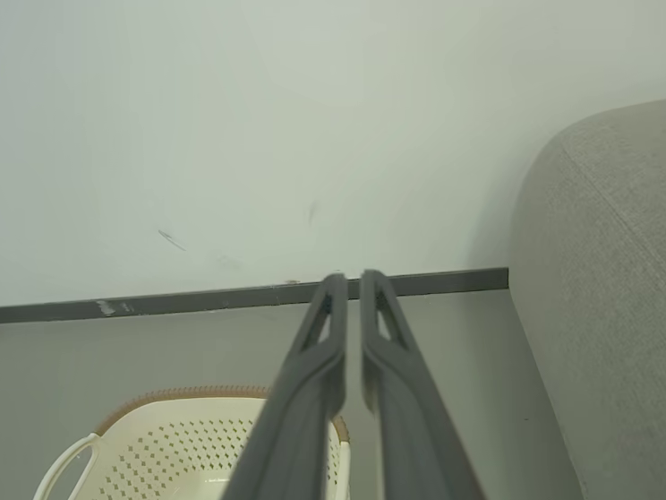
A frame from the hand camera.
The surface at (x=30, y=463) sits 63 centimetres from the camera.
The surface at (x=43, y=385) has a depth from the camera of 76 centimetres.
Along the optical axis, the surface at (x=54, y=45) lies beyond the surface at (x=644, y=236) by 26 centimetres.
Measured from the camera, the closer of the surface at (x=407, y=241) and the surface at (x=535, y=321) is the surface at (x=535, y=321).
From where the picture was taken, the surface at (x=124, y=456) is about 49 centimetres away.
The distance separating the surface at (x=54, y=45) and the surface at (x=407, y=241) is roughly 56 centimetres.
